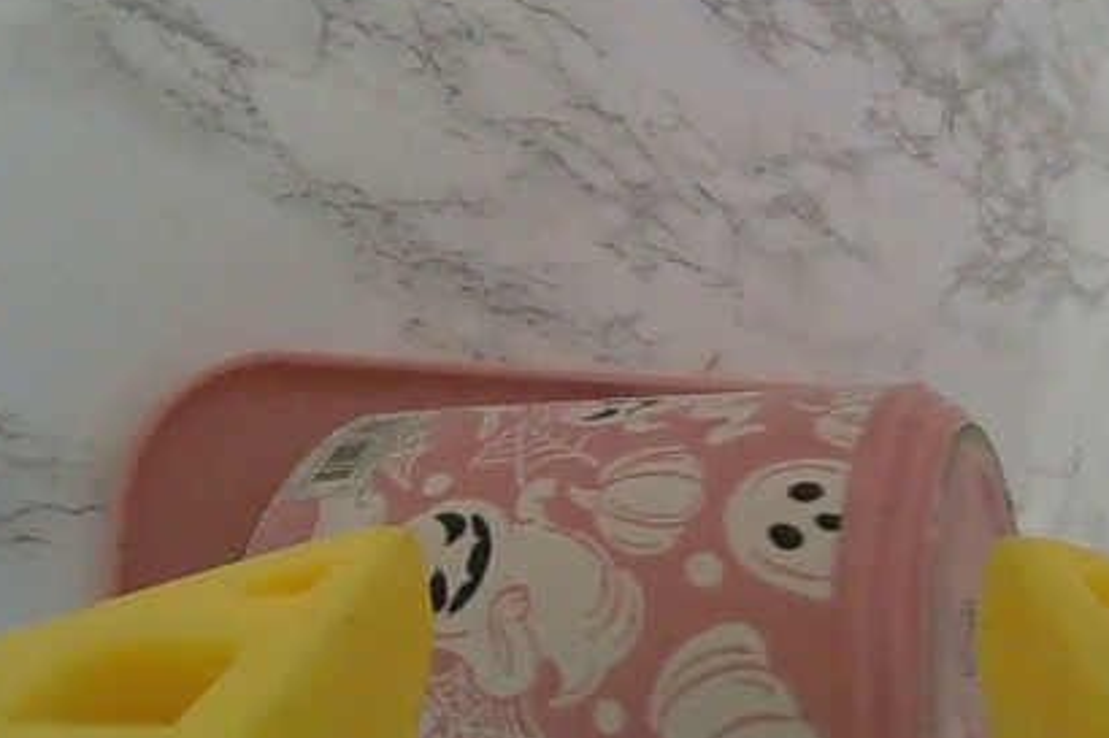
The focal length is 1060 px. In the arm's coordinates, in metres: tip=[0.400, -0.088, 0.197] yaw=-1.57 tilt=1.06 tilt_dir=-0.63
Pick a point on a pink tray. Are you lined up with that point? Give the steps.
Pink tray: pixel (223, 444)
Where the gripper would land if lowered vertically: (73, 552)
Offset right in the picture ≈ 0.026 m
Offset up in the picture ≈ 0.024 m
Picture right, in the arm's axes = (cos(yaw), sin(yaw)) = (cos(-1.57), sin(-1.57)) = (0.001, -1.000)
Picture up, in the arm's axes = (-sin(yaw), cos(yaw)) = (1.000, 0.001)
Move = offset right × picture right + offset up × picture up = 0.026 × (0.001, -1.000) + 0.024 × (1.000, 0.001) = (0.024, -0.026) m
Goal = tip + move = (0.400, -0.088) + (0.024, -0.026) = (0.424, -0.114) m
Length of the move = √(0.024² + (-0.026)²) = 0.035 m
Lined up (within 0.02 m)? 0.035 ≥ 0.02, so no
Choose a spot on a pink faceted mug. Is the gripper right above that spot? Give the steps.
Pink faceted mug: pixel (704, 701)
Where the gripper would land if lowered vertically: (73, 552)
Offset right in the picture ≈ 0.031 m
Offset up in the picture ≈ -0.016 m
Picture right, in the arm's axes = (cos(yaw), sin(yaw)) = (cos(-1.57), sin(-1.57)) = (0.001, -1.000)
Picture up, in the arm's axes = (-sin(yaw), cos(yaw)) = (1.000, 0.001)
Move = offset right × picture right + offset up × picture up = 0.031 × (0.001, -1.000) + (-0.016) × (1.000, 0.001) = (-0.016, -0.031) m
Goal = tip + move = (0.400, -0.088) + (-0.016, -0.031) = (0.384, -0.119) m
Length of the move = √((-0.016)² + (-0.031)²) = 0.035 m
Lined up (within 0.02 m)? 0.035 ≥ 0.02, so no
